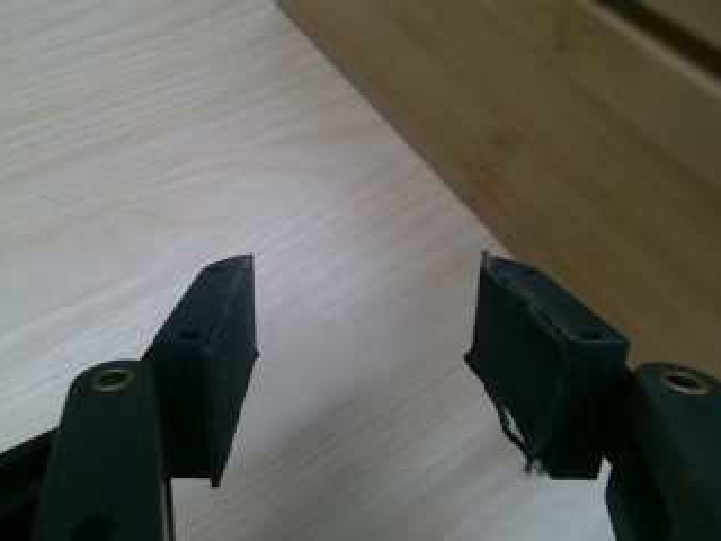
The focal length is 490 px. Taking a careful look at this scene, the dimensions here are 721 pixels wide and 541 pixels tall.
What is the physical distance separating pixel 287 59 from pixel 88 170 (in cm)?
9.3

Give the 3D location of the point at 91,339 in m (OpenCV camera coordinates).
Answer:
(-0.075, 0.019, 0.131)

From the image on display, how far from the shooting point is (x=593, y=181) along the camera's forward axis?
123 mm

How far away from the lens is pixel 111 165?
0.17m

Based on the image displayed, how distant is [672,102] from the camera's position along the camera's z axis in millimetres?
100

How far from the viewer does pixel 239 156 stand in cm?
17.3

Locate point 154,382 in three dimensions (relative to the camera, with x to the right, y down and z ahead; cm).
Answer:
(-2.9, 1.6, 6.7)

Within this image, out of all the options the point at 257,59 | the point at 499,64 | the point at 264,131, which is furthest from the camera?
the point at 257,59

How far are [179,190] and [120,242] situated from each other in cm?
2.6

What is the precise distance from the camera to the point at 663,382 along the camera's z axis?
70 millimetres

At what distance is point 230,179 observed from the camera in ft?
0.55

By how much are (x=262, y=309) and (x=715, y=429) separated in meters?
0.11

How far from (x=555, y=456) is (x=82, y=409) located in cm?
6.8

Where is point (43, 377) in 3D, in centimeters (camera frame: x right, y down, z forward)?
(-8.5, 2.9, 12.5)

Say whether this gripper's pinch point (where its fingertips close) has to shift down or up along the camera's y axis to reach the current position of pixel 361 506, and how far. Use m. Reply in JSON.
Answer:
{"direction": "down", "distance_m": 0.049}

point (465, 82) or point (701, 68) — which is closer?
point (701, 68)

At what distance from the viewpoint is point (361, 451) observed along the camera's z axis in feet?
0.41

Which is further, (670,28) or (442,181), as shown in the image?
(442,181)

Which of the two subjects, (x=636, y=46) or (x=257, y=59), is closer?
(x=636, y=46)

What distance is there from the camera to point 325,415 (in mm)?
128

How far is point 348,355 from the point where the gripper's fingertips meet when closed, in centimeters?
2.9

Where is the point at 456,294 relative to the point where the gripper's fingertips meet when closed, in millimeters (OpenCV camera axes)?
(27, 0, 38)

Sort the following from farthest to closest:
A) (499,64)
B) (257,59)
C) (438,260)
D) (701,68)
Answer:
(257,59) → (438,260) → (499,64) → (701,68)

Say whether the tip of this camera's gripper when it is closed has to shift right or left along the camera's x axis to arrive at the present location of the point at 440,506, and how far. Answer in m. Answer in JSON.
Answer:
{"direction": "right", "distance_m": 0.018}

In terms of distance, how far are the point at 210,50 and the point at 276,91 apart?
0.125ft

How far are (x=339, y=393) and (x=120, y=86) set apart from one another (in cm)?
14.8

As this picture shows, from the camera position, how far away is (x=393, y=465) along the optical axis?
12.4 centimetres
